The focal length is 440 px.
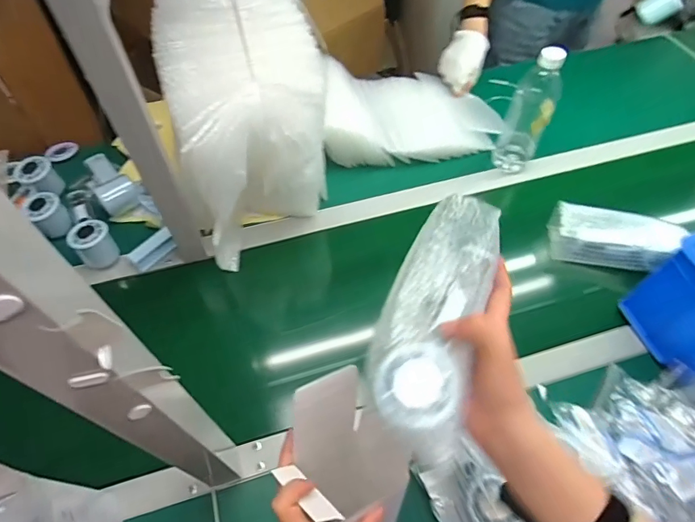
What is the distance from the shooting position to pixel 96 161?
78.8 cm

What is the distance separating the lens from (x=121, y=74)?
1.452 ft

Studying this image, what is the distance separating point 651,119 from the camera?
1311mm

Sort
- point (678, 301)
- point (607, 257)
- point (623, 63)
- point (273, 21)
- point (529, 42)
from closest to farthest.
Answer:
point (678, 301) → point (273, 21) → point (607, 257) → point (529, 42) → point (623, 63)

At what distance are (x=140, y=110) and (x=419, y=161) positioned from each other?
0.518 metres

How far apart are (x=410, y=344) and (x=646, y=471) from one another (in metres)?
0.415

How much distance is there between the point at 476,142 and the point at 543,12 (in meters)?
0.460

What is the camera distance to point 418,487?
537mm

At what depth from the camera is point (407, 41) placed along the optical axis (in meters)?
1.702

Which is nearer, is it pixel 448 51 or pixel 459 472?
pixel 459 472

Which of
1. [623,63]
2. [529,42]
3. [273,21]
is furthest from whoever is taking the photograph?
[623,63]

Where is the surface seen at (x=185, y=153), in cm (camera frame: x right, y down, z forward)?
(-19.9, -13.2, 53.7)

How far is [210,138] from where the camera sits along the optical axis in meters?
0.537

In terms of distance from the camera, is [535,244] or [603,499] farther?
[535,244]

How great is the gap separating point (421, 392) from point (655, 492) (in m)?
0.411

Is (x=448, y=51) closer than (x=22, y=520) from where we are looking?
No

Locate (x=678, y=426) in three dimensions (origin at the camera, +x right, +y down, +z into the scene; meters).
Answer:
(0.420, 0.210, 0.576)

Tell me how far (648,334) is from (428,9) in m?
1.314

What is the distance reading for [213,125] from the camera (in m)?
0.552

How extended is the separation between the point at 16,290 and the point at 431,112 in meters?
0.831

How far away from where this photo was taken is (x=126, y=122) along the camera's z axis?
472 mm

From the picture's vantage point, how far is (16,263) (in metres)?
0.164

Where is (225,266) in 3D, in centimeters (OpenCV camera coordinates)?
(-19.8, 0.9, 71.2)
